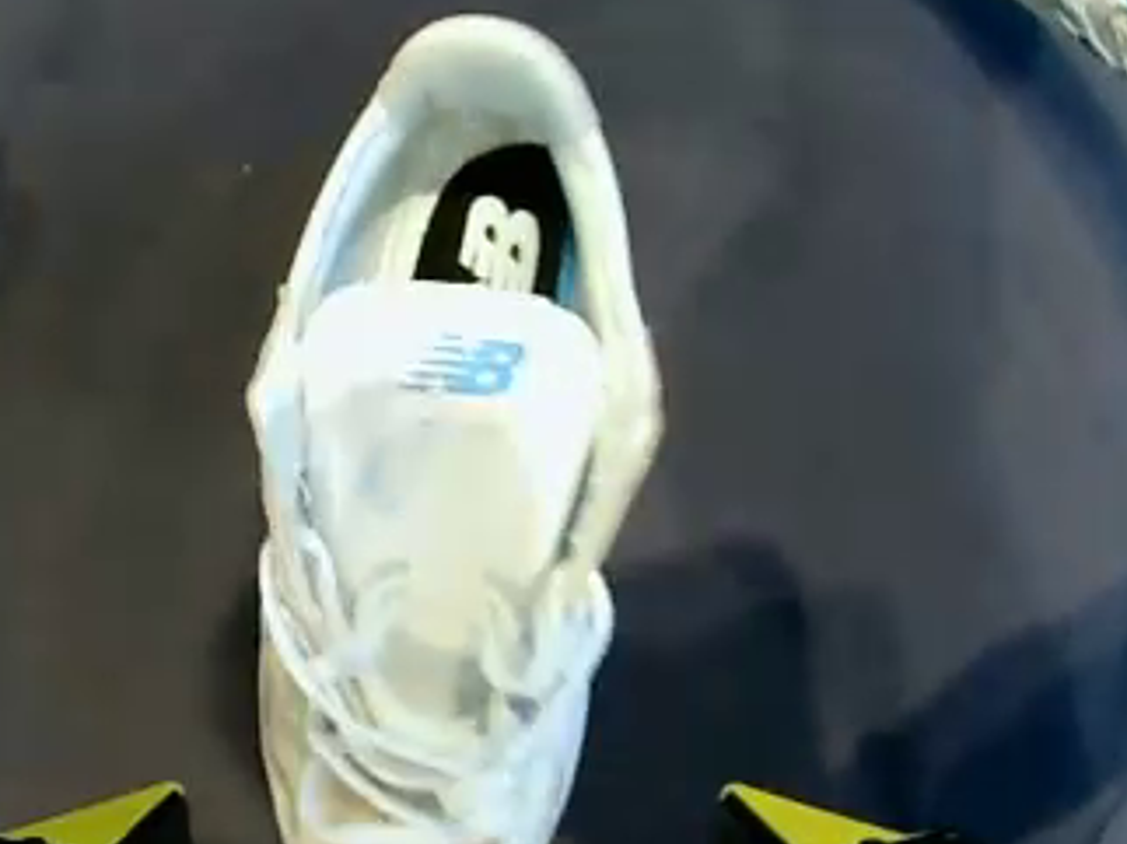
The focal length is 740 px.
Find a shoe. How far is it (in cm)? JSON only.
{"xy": [446, 541], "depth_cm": 17.3}
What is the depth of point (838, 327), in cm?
26.7
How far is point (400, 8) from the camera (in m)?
0.279
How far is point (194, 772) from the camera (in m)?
0.262
